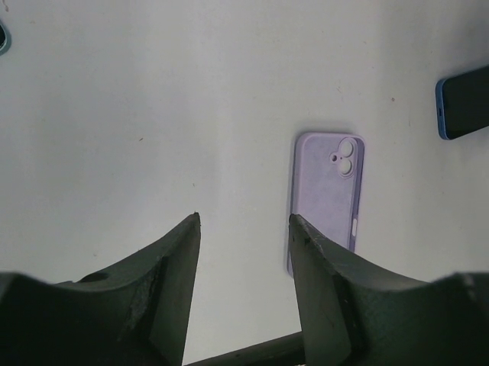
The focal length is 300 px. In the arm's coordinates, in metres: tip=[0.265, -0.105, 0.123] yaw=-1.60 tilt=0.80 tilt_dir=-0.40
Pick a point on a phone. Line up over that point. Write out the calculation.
Phone: at (462, 94)
Going straight down, the gripper lands at: (199, 184)
Error right in the image ≈ 0.302 m
Error up in the image ≈ 0.084 m
Image right, in the arm's axes = (cos(yaw), sin(yaw)) = (cos(-1.60), sin(-1.60)) = (-0.029, -1.000)
Image up, in the arm's axes = (-sin(yaw), cos(yaw)) = (1.000, -0.029)
Move = error right × image right + error up × image up = 0.302 × (-0.029, -1.000) + 0.084 × (1.000, -0.029) = (0.075, -0.304) m
Goal = tip + move = (0.265, -0.105) + (0.075, -0.304) = (0.340, -0.409) m
Distance to move = √(0.075² + (-0.304)²) = 0.313 m
Lined up already (within 0.02 m)? 0.313 ≥ 0.02, so no
